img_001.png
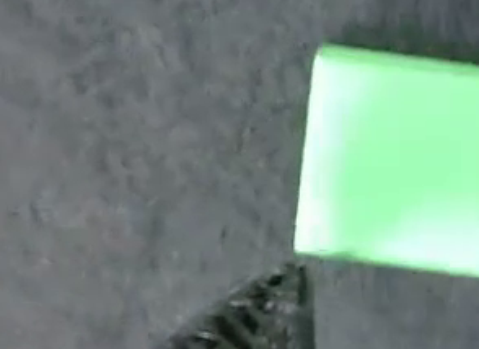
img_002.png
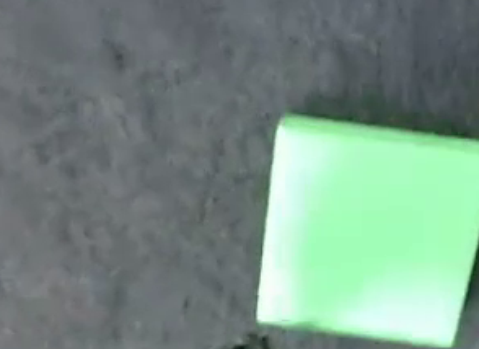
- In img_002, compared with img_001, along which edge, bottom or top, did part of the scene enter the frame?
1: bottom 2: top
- 2
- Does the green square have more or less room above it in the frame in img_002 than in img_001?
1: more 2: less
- 1
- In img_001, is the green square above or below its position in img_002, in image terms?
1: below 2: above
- 2
